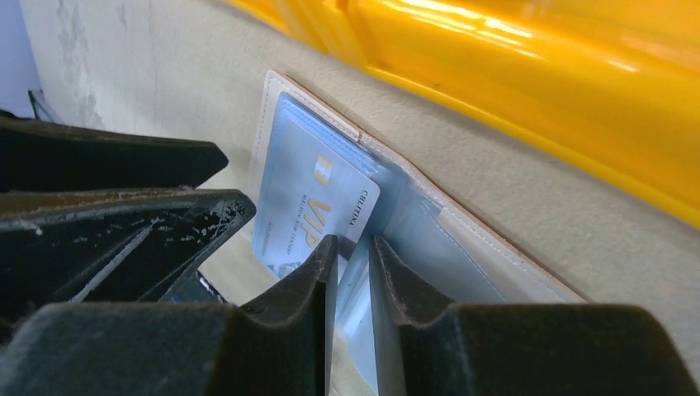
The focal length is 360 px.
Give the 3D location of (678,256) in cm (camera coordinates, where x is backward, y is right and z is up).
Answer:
(-8.8, 8.0, -1.3)

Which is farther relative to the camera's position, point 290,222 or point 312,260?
point 290,222

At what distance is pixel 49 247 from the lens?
10.6 cm

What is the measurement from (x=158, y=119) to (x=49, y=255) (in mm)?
190

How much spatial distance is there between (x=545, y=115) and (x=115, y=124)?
15.17 inches

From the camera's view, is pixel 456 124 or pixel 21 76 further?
pixel 21 76

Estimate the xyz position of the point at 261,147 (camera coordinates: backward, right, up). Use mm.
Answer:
(-190, -51, 30)

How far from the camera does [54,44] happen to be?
39.8 cm

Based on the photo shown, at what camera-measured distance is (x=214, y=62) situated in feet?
0.651

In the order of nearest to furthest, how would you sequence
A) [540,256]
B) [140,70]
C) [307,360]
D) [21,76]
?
[307,360] → [540,256] → [140,70] → [21,76]

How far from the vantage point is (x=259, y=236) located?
0.198 meters

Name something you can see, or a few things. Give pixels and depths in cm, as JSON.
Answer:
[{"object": "card", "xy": [309, 206], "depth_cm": 16.2}, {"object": "holder", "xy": [495, 256], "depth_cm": 12.0}]

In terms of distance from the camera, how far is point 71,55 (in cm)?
37.1

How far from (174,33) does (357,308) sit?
0.197 m

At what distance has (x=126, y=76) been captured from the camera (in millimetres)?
287

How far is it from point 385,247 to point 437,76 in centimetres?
6.5

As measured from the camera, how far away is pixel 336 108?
0.486 ft

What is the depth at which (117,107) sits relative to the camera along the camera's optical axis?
32.1 centimetres
